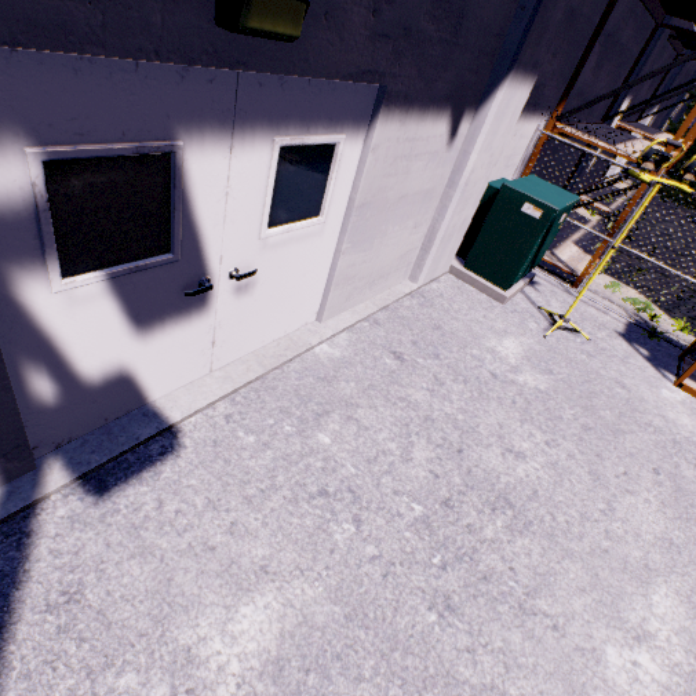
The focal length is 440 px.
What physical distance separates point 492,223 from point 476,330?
175 centimetres

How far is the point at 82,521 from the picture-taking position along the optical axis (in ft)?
9.57

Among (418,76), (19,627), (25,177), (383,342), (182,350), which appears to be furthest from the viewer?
(383,342)

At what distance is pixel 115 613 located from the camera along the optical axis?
2.58 m

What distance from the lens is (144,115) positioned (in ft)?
7.70

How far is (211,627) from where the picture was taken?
8.68ft

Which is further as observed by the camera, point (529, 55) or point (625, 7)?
point (625, 7)

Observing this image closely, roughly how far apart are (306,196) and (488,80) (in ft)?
9.27

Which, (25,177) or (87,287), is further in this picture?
(87,287)

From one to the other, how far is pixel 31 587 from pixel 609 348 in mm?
7339

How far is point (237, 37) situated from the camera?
2.42 m

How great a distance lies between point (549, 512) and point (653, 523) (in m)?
1.17

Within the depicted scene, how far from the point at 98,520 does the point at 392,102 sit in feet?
12.9

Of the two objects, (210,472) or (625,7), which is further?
(625,7)

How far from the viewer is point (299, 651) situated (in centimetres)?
266

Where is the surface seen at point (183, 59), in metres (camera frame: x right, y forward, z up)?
(-0.83, 2.26, 1.46)

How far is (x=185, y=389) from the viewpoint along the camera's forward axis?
3.91m

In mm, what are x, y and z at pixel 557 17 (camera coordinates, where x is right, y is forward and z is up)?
(2348, 4935, 3697)

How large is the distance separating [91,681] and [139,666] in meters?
0.23

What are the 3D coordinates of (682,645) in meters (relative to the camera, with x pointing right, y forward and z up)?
(2.58, 3.32, -2.29)

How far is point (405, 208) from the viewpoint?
5.19m

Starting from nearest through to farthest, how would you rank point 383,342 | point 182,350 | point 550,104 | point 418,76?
point 182,350
point 418,76
point 383,342
point 550,104

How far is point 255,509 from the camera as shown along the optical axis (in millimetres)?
3286
